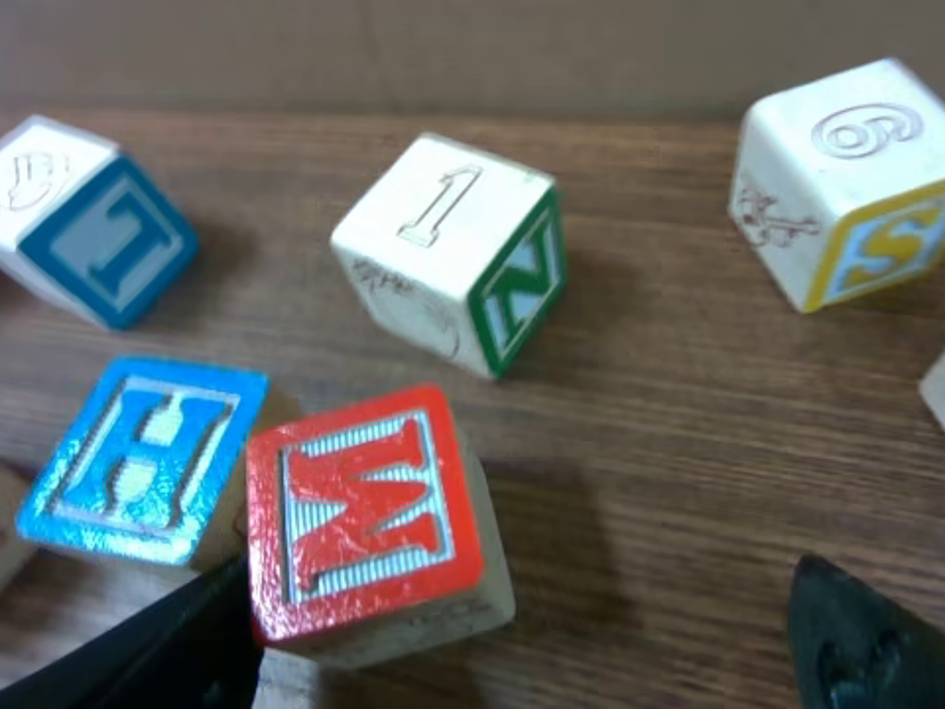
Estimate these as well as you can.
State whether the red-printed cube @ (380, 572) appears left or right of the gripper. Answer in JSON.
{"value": "left"}
